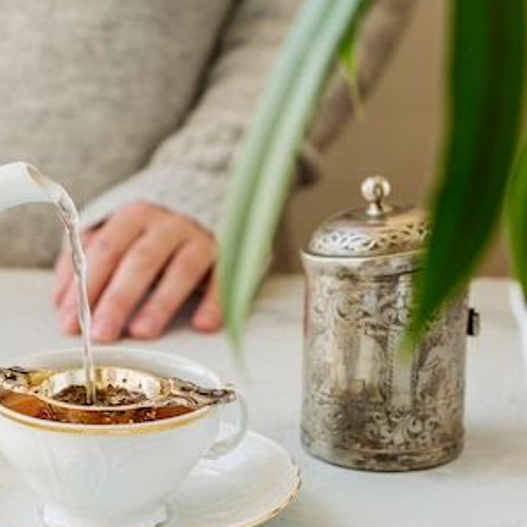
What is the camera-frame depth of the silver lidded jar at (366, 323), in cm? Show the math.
Opposite edges: (382, 175), (382, 472)
True size across the line of sight ≈ 17.4 cm
Size in the image = 472 - 175 = 297 px
Focal length ≈ 1520 px
Depth = focal length * true size / size in the image = 1520 * 17.4 / 297 = 89.1 cm
